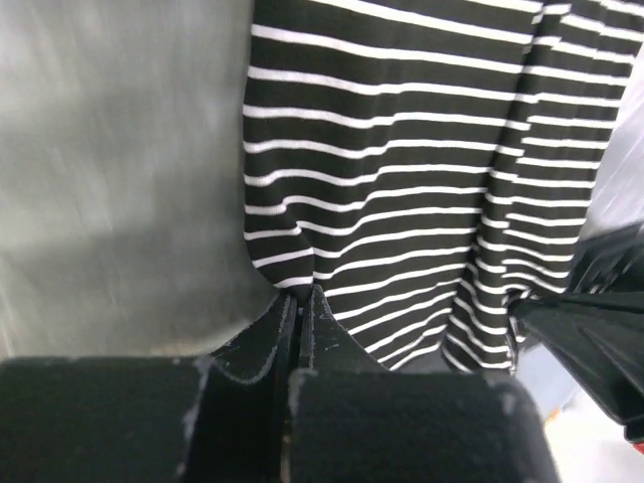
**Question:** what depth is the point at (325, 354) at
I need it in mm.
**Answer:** Somewhere near 82 mm.

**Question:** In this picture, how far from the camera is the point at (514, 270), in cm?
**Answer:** 22.2 cm, roughly.

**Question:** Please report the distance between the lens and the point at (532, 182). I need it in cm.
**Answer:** Depth: 19.8 cm.

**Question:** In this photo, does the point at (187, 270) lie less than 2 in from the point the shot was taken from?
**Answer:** no

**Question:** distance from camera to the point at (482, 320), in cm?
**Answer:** 21.5 cm.

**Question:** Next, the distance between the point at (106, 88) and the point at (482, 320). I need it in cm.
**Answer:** Best guess: 20.2 cm.

